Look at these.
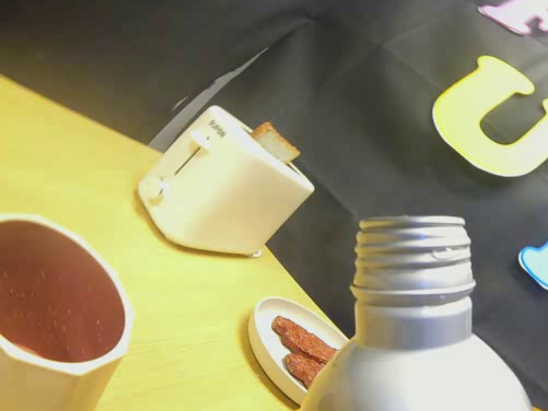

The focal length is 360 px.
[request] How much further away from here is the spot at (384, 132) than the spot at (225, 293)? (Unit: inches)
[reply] About 14.7 inches.
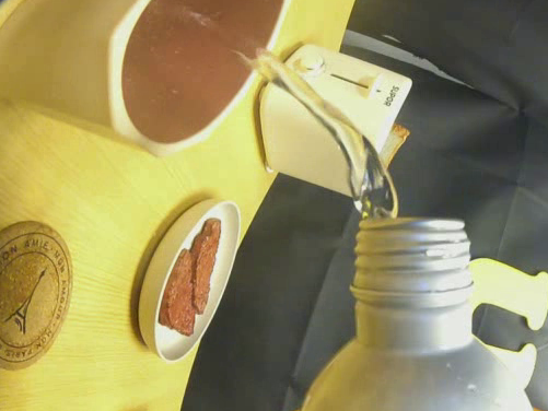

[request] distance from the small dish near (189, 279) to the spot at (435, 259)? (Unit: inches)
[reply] About 12.0 inches.
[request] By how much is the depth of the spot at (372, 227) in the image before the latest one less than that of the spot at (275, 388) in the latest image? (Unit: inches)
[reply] 20.3 inches.
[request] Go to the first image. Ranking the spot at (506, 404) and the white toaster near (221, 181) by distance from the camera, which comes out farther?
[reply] The white toaster near (221, 181).
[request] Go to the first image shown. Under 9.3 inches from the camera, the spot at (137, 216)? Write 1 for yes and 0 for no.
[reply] 0
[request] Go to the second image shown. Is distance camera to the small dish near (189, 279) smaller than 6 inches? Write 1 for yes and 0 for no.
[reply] 0
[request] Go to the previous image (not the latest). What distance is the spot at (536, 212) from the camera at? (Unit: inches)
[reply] About 22.3 inches.
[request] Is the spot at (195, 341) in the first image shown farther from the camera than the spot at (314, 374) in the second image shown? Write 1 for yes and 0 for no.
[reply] 0
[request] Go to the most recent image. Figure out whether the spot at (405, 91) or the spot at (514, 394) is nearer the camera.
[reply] The spot at (514, 394).
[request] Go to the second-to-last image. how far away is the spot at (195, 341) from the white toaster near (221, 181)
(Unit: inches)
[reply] About 7.9 inches.
